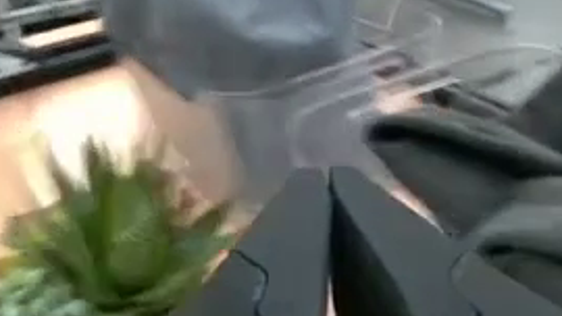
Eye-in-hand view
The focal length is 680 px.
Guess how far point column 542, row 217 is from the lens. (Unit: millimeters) Approximately 166 mm.
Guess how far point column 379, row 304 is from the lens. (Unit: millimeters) Approximately 75 mm.
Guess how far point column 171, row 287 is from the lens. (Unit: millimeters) Approximately 293 mm.
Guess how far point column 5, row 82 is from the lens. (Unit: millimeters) Approximately 688 mm.
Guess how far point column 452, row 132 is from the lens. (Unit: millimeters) Approximately 190 mm.
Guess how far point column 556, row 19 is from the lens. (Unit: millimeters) Approximately 3012 mm.
